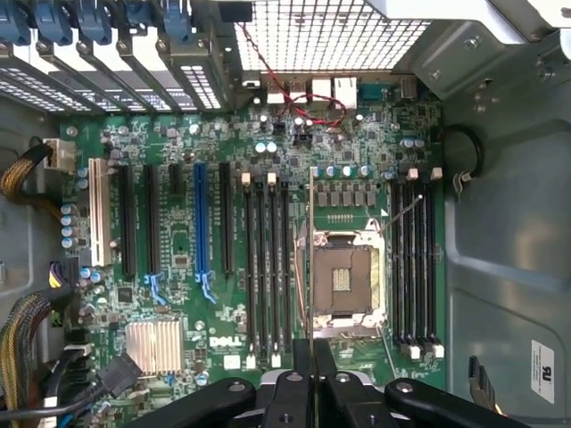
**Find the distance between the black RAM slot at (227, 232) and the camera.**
Somewhere near 11.6 inches.

